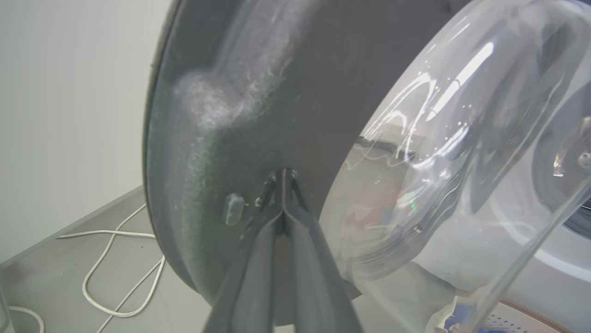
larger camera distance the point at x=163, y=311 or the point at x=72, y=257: point at x=72, y=257
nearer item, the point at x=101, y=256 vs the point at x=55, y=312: point at x=55, y=312
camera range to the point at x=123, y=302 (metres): 0.539
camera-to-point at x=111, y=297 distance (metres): 0.546
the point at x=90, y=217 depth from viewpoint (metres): 0.733
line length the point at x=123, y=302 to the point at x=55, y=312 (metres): 0.166
